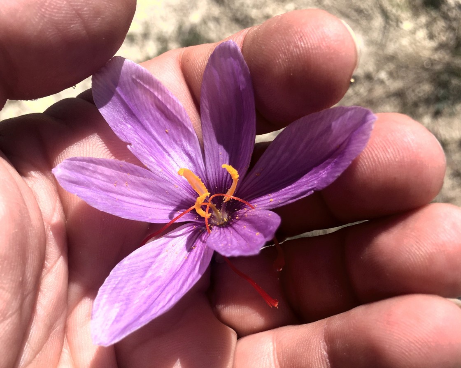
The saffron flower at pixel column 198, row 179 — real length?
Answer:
6.2 cm
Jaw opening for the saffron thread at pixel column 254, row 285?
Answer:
0.1 cm
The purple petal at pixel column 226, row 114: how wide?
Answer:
1.0 cm
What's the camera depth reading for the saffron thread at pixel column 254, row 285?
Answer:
12.1 cm
